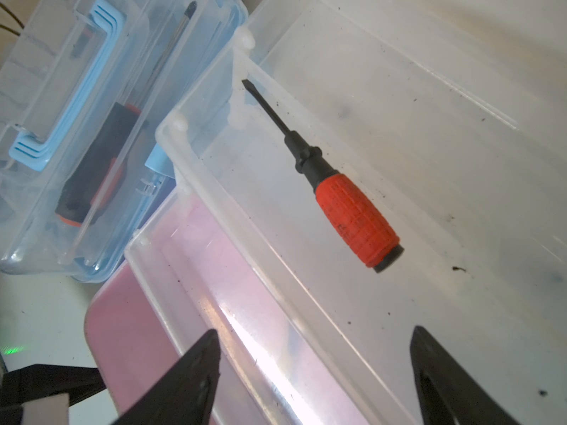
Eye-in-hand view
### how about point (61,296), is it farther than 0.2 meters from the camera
yes

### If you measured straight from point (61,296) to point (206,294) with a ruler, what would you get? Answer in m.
0.225 meters

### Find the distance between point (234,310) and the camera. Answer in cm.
25.0 centimeters

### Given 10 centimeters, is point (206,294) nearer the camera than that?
no

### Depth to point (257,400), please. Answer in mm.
230 millimeters

